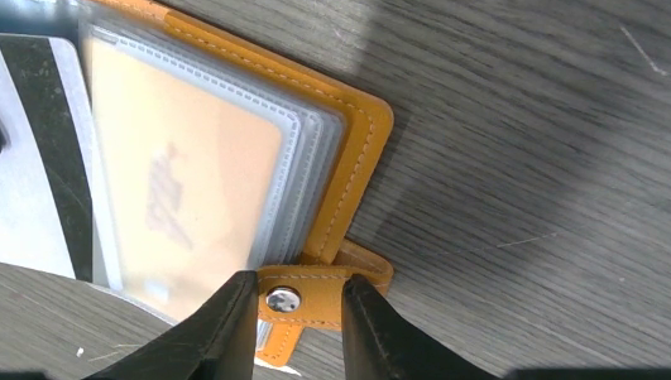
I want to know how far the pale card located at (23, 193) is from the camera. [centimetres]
~15.8 centimetres.

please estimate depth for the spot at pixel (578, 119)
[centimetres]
~11.5 centimetres.

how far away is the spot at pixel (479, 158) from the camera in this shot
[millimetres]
~125 millimetres.

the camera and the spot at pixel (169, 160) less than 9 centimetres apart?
No.

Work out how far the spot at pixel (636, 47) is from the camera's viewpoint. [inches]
~4.1 inches.

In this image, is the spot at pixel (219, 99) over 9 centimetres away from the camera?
Yes.

